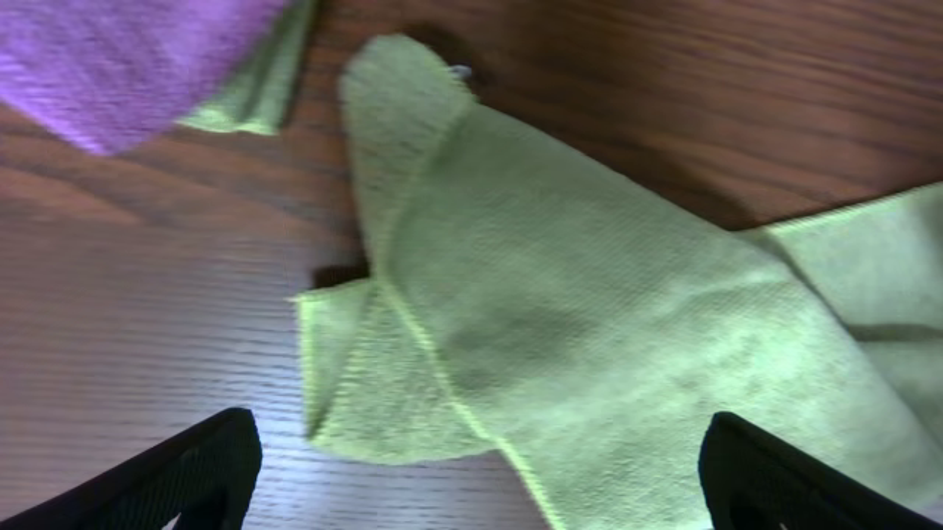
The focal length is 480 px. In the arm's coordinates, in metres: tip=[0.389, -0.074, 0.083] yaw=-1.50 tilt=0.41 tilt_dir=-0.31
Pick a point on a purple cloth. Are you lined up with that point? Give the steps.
Purple cloth: pixel (112, 64)
Going straight down, the gripper lands at: (435, 338)
Gap right in the image ≈ -0.079 m
Gap up in the image ≈ 0.078 m
Image right, in the arm's axes = (cos(yaw), sin(yaw)) = (cos(-1.50), sin(-1.50)) = (0.071, -0.997)
Image up, in the arm's axes = (-sin(yaw), cos(yaw)) = (0.997, 0.071)
Move = gap right × image right + gap up × image up = -0.079 × (0.071, -0.997) + 0.078 × (0.997, 0.071) = (0.072, 0.084) m
Target = tip + move = (0.389, -0.074) + (0.072, 0.084) = (0.461, 0.010) m
Distance to move = √(0.072² + 0.084²) = 0.111 m
Lined up (within 0.02 m)? 0.111 ≥ 0.02, so no
